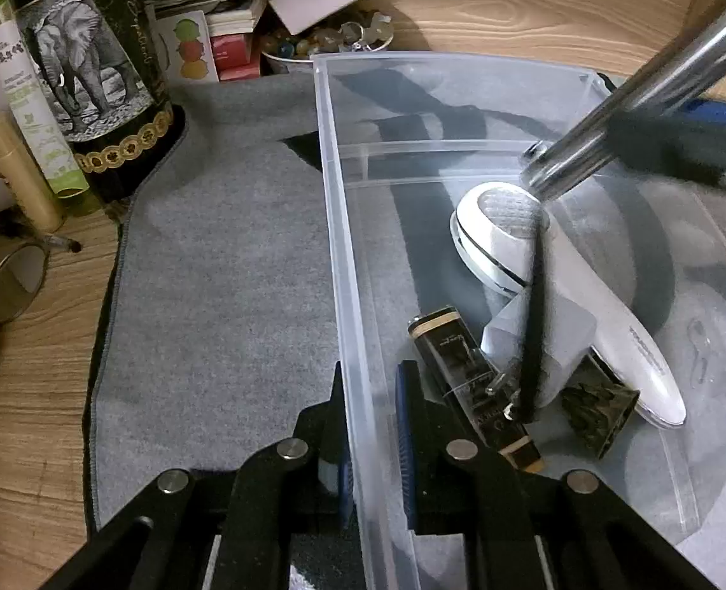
please estimate depth for point (562, 43)
In centimetres, please. Reply in plain English.
=> Relative to the camera, point (562, 43) sits at a depth of 33.2 cm.
Compute the depth of point (146, 129) in camera coordinates. In centimetres, please. Reply in plain English.
=> The depth of point (146, 129) is 17.6 cm.
Depth to point (332, 504), please. In centimetres, please. Reply in plain English.
=> From where the picture was taken, point (332, 504) is about 6.9 cm away.
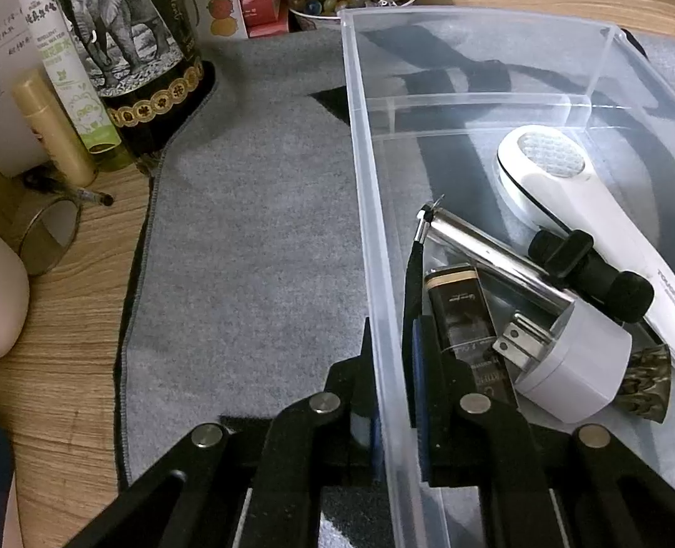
please estimate depth for point (555, 55)
In centimetres, please. Reply in plain English.
=> Relative to the camera, point (555, 55) sits at a depth of 16.5 cm.
Compute the depth of point (321, 198) in camera coordinates. In centimetres, please. Reply in plain English.
=> The depth of point (321, 198) is 19.6 cm.
Depth to point (183, 197), please. In centimetres, please. Reply in plain English.
=> From where the picture was taken, point (183, 197) is about 20.3 cm away.
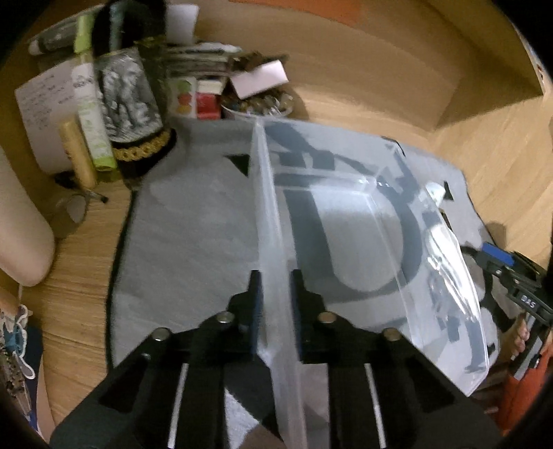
please estimate depth for point (123, 233)
In centimetres, please. Reply in plain English.
=> Relative to the camera, point (123, 233) sits at a depth of 16.7 cm.
Compute the depth of point (156, 212) in camera coordinates. In centimetres, please. Reply in plain English.
=> The depth of point (156, 212) is 18.0 cm.
Depth to point (377, 274), please. In centimetres, please. Reply in plain English.
=> From where the picture was taken, point (377, 274) is about 18.9 cm away.
